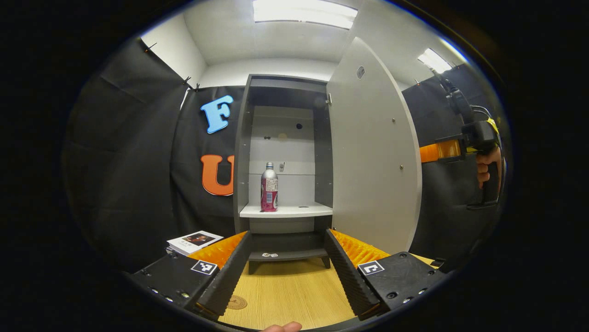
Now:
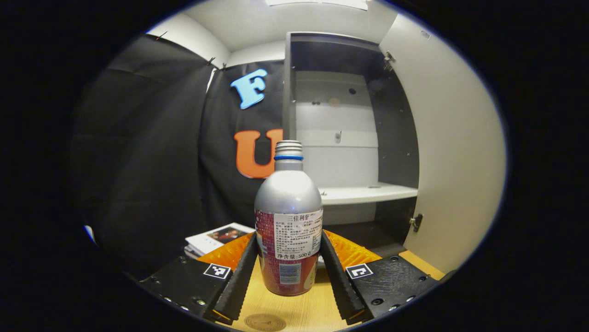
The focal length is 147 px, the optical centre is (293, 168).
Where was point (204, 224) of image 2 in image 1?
[176, 232]
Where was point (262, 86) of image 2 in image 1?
[227, 113]
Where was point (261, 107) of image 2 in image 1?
[224, 134]
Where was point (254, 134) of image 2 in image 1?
[217, 158]
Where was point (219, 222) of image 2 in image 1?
[189, 230]
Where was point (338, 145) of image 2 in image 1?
[281, 173]
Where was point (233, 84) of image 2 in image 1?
[202, 107]
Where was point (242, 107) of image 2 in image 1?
[208, 131]
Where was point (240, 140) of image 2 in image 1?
[205, 162]
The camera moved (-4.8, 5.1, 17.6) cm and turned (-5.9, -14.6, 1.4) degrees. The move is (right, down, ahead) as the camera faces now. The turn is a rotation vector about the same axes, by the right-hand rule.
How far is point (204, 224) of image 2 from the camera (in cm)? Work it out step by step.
Match in image 1: (176, 232)
Lens distortion: too large to triangulate
Depth ≈ 70.8 cm
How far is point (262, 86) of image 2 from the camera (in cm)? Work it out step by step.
Match in image 1: (227, 113)
Lens distortion: too large to triangulate
Depth ≈ 81.9 cm
